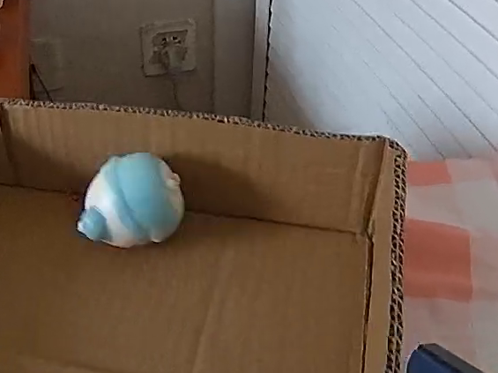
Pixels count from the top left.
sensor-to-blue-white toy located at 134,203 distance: 0.301 m.
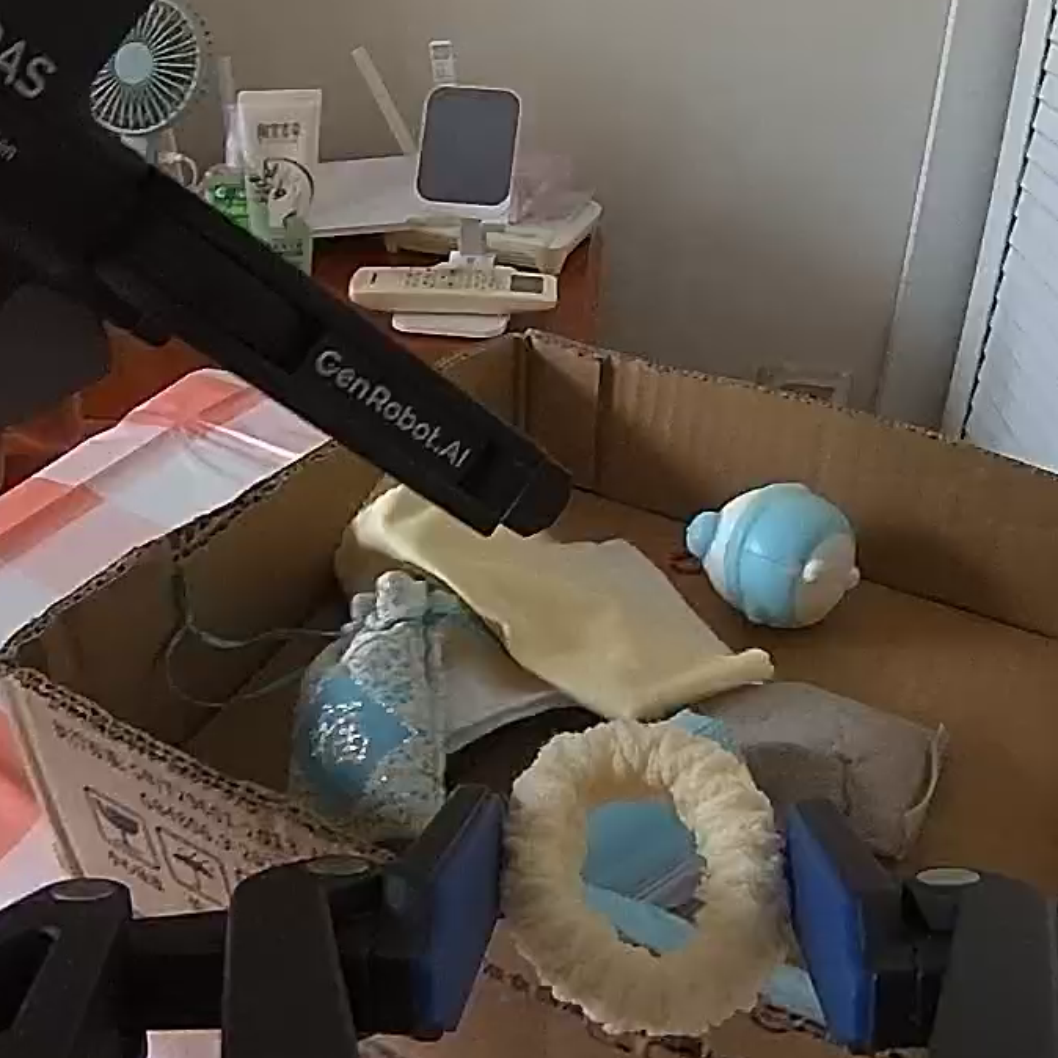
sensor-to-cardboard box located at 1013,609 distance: 0.392 m.
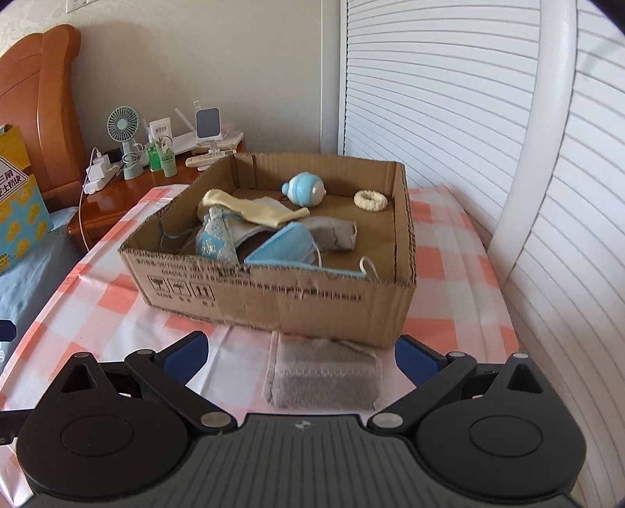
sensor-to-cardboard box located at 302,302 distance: 0.207 m.
